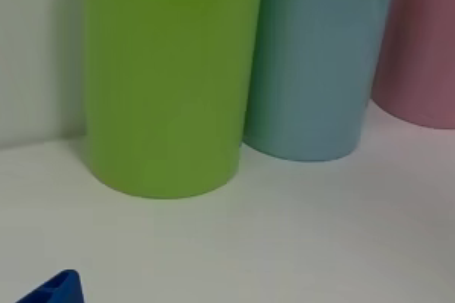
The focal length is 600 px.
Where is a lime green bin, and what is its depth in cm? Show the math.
Position in the image: (168, 35)
Edge pixels: (85, 58), (251, 58)
Size in the image = 251 - 85 = 166 px
Physical size: about 13.8 cm
Depth = focal length * physical size / size in the image = 600 * 13.8 / 166 = 49.9 cm
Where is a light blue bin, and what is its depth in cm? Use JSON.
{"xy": [323, 11], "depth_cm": 53.5}
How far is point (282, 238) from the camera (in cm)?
49.9
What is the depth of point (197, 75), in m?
0.482
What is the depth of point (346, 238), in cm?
50.9
